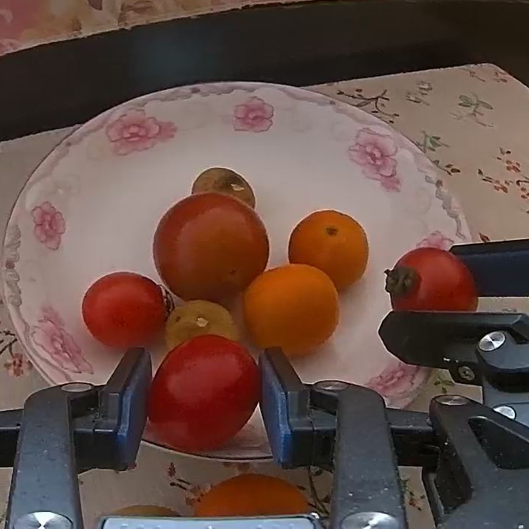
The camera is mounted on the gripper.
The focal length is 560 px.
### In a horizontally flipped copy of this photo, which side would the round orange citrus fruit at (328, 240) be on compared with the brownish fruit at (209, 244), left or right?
Left.

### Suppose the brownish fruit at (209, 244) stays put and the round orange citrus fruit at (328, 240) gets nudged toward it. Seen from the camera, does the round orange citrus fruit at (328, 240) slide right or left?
Left.

